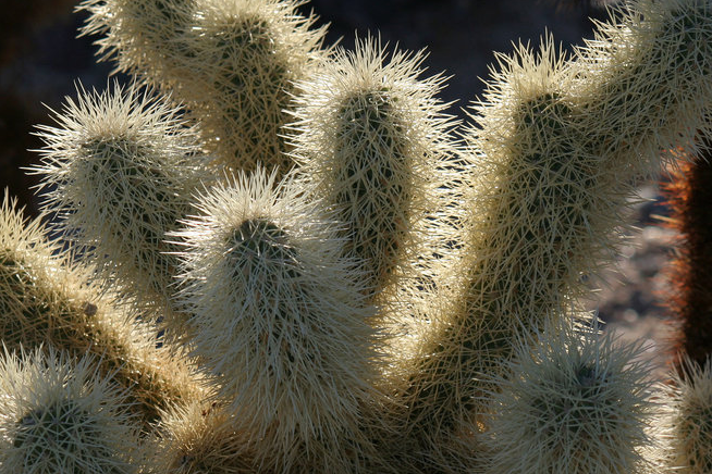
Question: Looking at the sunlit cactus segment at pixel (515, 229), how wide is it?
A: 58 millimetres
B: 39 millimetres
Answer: A

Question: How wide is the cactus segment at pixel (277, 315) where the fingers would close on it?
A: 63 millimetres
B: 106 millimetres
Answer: A

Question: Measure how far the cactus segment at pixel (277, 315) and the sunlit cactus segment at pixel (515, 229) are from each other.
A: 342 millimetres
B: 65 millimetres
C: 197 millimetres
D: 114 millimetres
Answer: D

